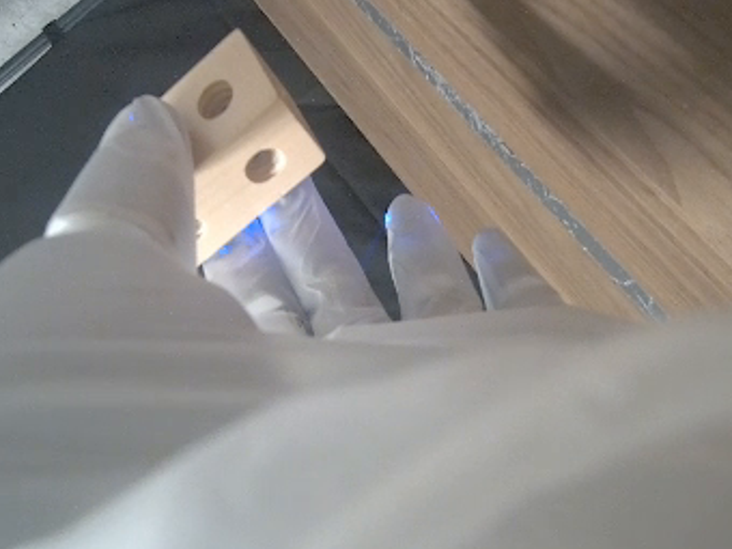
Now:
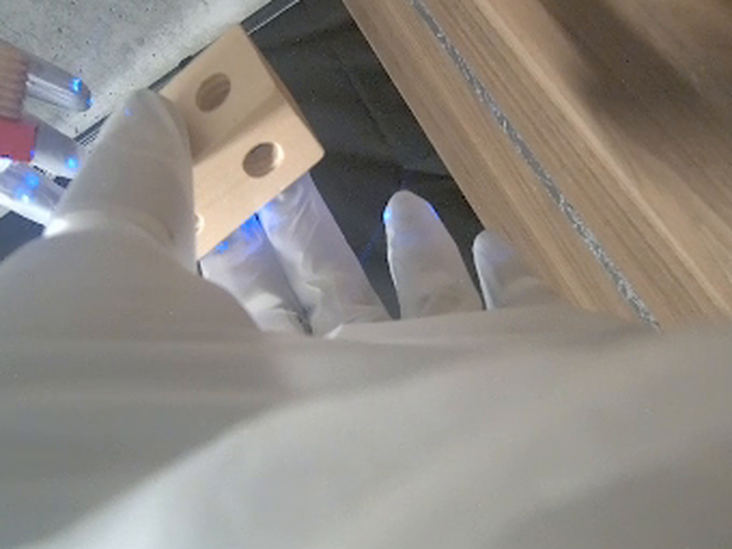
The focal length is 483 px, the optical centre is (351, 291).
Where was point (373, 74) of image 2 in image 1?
[249, 15]
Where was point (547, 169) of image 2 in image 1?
[394, 21]
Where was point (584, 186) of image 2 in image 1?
[421, 17]
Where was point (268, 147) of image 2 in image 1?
moved
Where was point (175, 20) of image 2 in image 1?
out of view
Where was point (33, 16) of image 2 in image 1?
out of view
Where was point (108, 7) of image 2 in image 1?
out of view
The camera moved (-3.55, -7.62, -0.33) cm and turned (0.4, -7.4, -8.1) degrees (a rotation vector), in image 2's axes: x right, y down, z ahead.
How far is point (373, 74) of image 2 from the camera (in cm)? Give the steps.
Match in image 1: (249, 15)
Lens distortion: small, but non-square pixels can throw off triangulation
Depth: about 69.0 cm
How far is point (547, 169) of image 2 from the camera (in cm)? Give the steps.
Match in image 1: (394, 21)
Lens distortion: small, but non-square pixels can throw off triangulation
Depth: about 30.2 cm
